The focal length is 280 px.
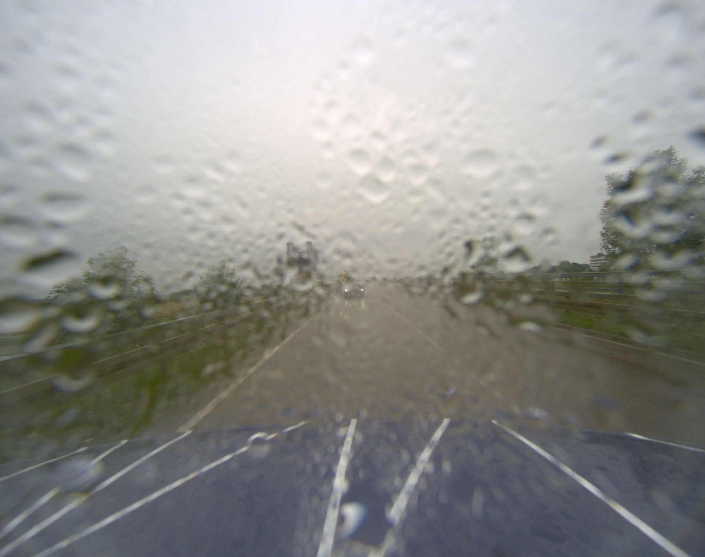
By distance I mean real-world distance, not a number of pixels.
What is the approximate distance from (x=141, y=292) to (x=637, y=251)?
21.3 metres

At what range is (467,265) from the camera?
109ft

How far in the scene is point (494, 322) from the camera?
9.41 meters

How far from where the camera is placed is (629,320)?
6231 millimetres

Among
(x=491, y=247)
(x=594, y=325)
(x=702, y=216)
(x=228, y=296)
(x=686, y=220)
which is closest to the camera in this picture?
(x=594, y=325)

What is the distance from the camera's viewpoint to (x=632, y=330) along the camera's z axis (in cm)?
636

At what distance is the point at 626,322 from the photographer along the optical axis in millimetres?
6396

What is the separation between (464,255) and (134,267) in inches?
1279

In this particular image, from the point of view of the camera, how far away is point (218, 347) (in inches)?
257

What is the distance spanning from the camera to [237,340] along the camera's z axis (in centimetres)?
752

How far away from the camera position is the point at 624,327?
6.88 metres

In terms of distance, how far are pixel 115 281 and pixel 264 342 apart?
230 inches

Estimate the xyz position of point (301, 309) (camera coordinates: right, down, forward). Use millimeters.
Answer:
(-2541, 1522, 13793)

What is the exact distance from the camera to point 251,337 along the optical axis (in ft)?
25.0

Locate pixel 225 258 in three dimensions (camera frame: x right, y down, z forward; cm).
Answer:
(-1175, -181, 2560)

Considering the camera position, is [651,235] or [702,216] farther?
[651,235]

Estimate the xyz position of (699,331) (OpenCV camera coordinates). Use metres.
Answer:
(6.37, 0.97, 4.97)

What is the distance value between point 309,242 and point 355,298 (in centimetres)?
747

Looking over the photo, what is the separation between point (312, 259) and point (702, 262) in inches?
949

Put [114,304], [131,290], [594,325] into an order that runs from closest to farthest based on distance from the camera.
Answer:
[594,325], [114,304], [131,290]

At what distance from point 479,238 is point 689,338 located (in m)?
28.8

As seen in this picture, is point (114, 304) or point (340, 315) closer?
point (114, 304)

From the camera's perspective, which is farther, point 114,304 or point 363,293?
point 363,293
